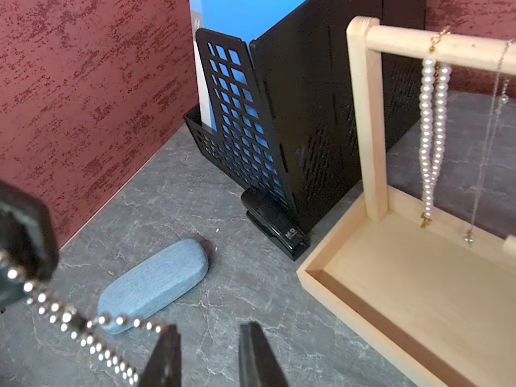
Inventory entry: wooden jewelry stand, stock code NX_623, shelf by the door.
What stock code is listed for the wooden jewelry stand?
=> NX_623
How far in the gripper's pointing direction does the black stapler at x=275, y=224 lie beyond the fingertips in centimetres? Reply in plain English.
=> 28.4cm along the approach axis.
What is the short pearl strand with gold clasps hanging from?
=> It is hanging from the bar of the light wooden stand.
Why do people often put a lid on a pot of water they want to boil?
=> To trap heat so it boils faster
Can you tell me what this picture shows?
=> A gripper's dark fingers are over a grey surface with a beaded strand, a blue-grey oblong case, a black stapler, a black perforated file holder and a wooden stand with jewelry hanging from it.
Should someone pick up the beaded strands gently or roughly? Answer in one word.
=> Gently
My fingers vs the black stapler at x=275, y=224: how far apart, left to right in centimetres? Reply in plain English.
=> About 8.2cm to the right, I think.
